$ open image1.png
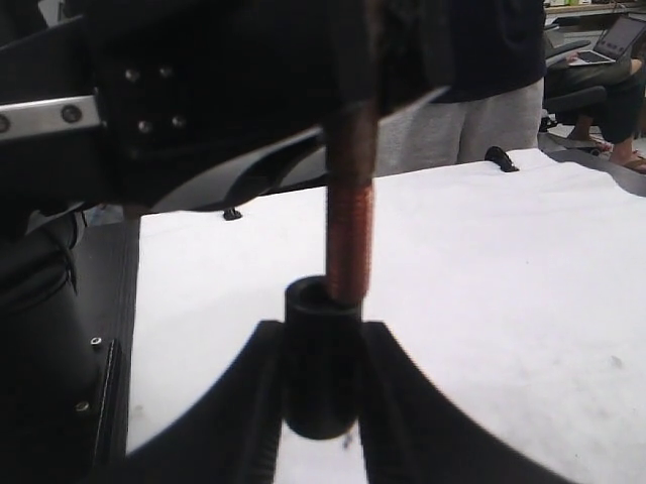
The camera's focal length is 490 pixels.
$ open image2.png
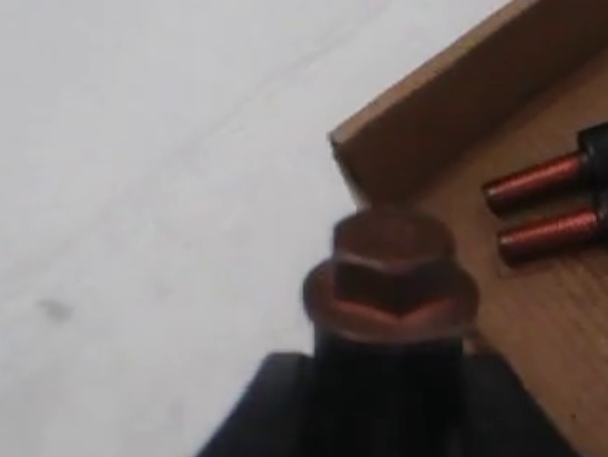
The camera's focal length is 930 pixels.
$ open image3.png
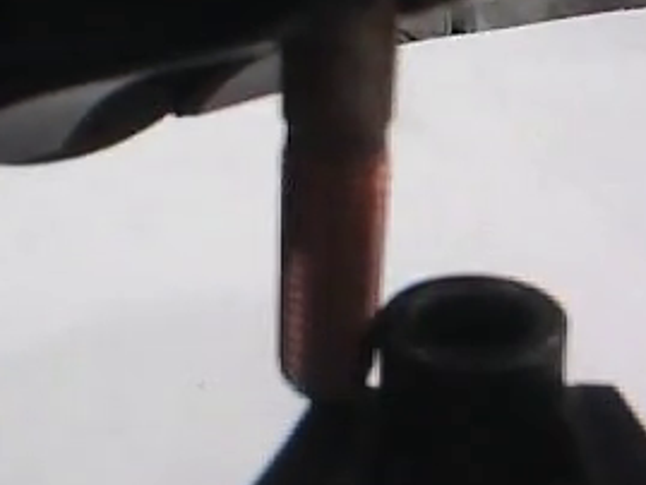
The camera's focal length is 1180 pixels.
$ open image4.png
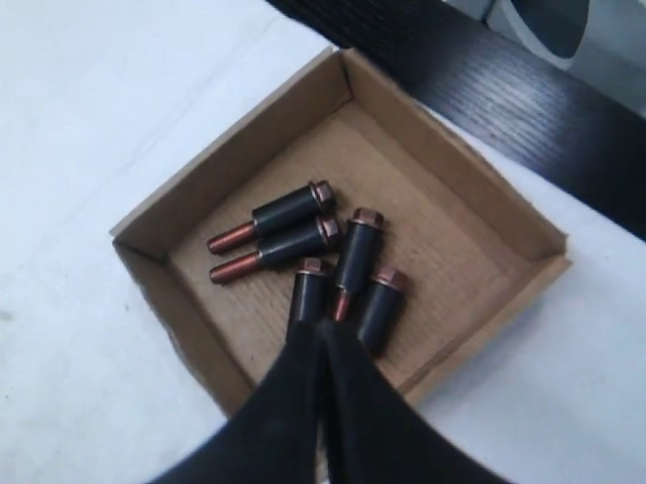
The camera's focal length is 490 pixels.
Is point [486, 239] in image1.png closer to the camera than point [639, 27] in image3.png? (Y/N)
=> Y
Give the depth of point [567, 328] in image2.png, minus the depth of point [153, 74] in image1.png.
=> 140 millimeters
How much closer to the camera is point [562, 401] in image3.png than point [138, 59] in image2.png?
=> 226 millimeters
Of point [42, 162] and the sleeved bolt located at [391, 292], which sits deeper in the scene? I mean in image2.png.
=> point [42, 162]
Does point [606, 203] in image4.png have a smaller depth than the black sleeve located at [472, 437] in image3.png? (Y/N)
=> N
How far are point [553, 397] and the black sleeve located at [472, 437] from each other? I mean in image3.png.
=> 9 millimeters
